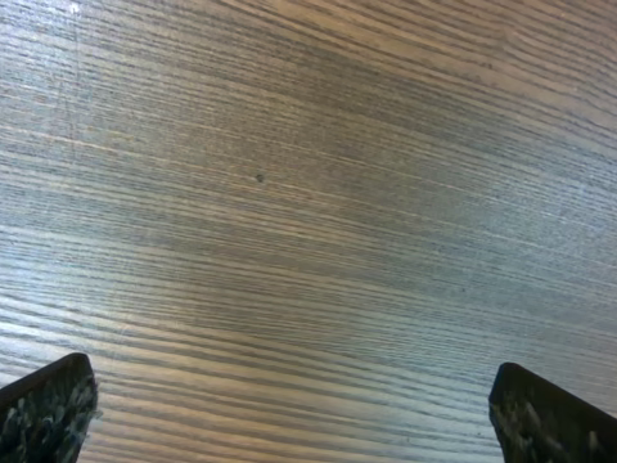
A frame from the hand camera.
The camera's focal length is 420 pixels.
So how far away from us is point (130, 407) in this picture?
18.2cm
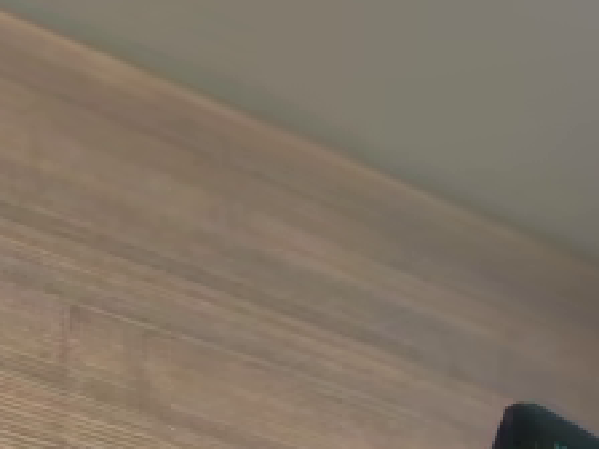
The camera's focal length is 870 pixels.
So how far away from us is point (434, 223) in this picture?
70.1cm
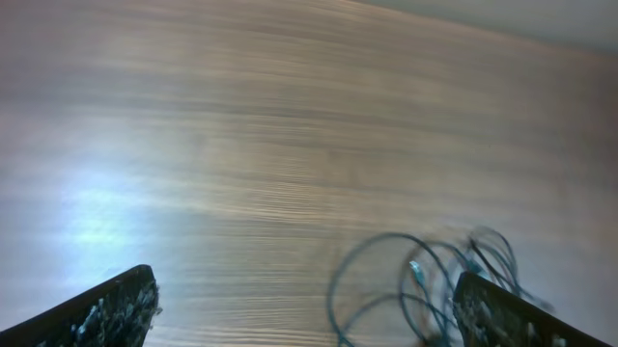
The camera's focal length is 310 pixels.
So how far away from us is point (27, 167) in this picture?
34.5cm
